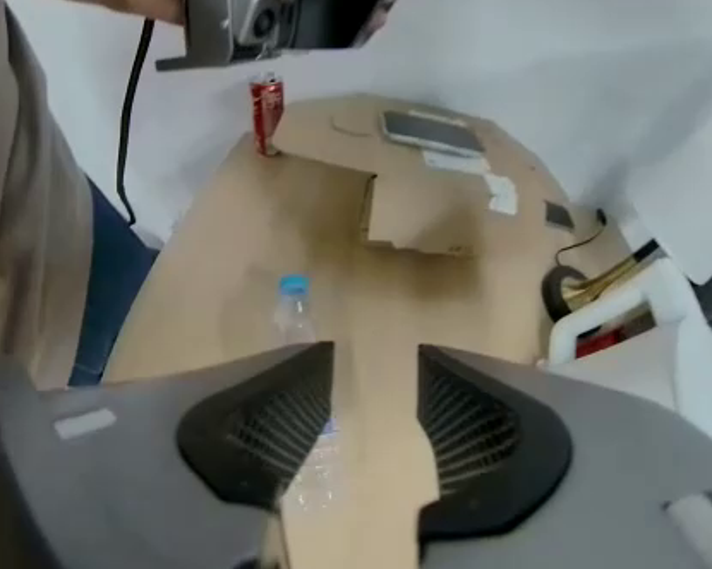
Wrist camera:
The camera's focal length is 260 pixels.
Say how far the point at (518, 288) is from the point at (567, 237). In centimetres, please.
25.7 cm
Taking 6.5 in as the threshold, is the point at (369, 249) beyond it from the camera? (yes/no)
yes
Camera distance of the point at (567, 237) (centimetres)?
49.3 cm
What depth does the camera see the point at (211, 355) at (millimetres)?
292 mm
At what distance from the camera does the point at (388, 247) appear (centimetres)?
39.8 cm
